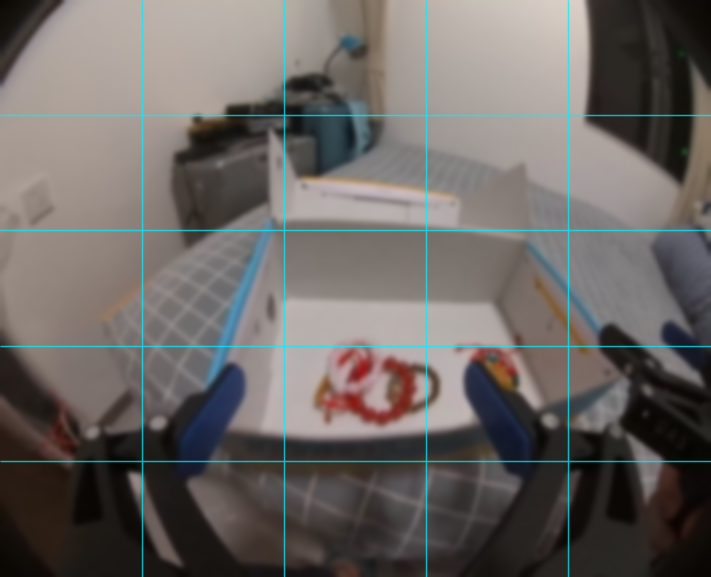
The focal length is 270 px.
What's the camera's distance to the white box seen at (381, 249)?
32.0 centimeters
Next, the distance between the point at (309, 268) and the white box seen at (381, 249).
9.0 centimeters
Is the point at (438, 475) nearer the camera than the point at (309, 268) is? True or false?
true
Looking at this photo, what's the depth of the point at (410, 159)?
104.2 centimeters
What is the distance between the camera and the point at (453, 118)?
101.5 centimeters
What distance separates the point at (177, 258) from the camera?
42.8 centimeters
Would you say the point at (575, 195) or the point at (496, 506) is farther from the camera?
the point at (575, 195)
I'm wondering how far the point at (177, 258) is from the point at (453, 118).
122.5 centimeters
